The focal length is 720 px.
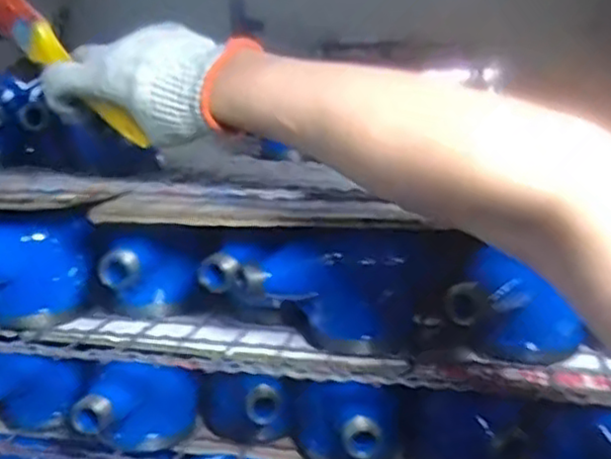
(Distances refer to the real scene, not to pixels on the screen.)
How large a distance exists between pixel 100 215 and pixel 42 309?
0.110 metres

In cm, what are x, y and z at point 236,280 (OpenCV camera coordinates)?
(-4.5, 3.4, 48.0)

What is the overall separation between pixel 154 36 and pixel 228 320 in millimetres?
211

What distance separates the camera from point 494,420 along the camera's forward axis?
1.626 ft

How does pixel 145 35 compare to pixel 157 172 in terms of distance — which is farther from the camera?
pixel 157 172

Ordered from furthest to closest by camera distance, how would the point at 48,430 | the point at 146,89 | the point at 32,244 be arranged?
1. the point at 48,430
2. the point at 32,244
3. the point at 146,89

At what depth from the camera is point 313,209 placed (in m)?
0.467

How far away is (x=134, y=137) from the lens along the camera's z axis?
0.501m

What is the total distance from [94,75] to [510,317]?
31.4 cm

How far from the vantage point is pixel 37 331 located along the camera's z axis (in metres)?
0.532

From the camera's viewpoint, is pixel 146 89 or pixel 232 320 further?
pixel 232 320

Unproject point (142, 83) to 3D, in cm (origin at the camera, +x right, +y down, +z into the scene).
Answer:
(-10.3, -9.3, 46.3)

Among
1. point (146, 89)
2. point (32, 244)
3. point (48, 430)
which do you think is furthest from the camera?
point (48, 430)

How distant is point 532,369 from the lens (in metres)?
0.460

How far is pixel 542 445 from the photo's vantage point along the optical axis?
493mm

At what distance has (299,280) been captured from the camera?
48.4cm

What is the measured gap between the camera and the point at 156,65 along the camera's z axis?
0.462 meters

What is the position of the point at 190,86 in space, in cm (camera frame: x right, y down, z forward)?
(-7.1, -8.8, 44.7)

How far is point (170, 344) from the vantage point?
506mm

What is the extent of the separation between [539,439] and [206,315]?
0.255m

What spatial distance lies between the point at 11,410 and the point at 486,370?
371 mm

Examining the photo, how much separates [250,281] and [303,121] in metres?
0.130

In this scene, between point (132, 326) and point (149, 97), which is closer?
point (149, 97)
